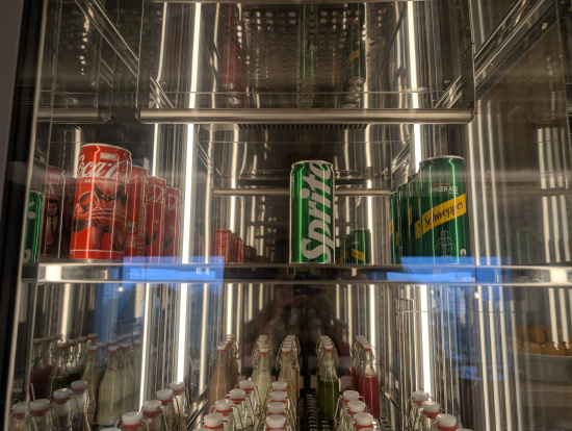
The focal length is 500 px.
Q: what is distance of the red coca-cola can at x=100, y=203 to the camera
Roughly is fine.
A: 62 centimetres.
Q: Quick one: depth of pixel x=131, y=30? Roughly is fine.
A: 78 centimetres.
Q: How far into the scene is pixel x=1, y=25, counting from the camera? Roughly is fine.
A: 48 centimetres.
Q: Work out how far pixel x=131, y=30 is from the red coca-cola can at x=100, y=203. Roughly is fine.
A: 32 centimetres.
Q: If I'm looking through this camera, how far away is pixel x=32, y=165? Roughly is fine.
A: 48 centimetres.
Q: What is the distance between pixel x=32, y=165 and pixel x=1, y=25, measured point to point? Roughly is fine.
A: 14 centimetres.
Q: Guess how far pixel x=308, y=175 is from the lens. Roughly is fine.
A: 70 centimetres.
